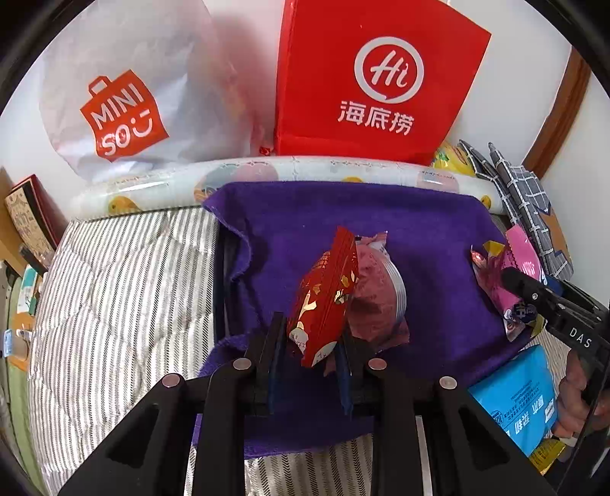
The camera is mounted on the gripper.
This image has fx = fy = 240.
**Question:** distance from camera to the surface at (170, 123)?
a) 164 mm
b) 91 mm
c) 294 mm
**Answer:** a

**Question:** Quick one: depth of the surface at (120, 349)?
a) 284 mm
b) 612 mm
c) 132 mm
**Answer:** c

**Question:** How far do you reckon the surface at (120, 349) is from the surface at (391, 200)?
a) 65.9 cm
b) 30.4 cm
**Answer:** b

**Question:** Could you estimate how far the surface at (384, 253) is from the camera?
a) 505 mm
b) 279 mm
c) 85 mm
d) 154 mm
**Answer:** d

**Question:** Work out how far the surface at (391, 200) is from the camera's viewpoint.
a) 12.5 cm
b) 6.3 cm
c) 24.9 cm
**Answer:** c

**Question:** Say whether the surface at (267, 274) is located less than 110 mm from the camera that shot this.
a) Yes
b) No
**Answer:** b

